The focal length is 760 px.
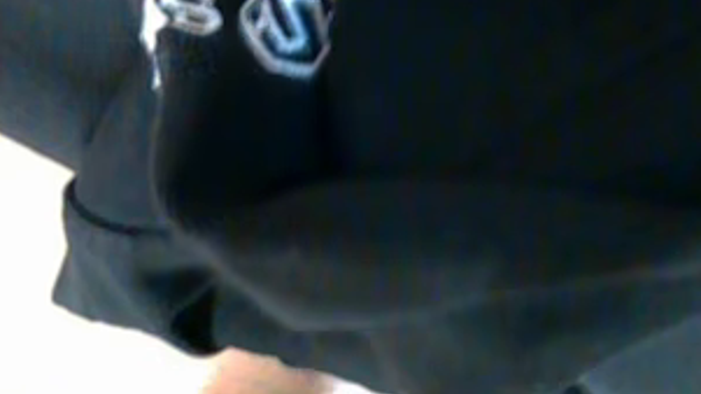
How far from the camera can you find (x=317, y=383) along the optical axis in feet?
0.768

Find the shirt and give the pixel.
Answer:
(595, 134)

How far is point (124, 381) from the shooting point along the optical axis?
246mm

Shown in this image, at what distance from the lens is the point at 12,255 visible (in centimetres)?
21.9

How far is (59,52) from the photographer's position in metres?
0.166
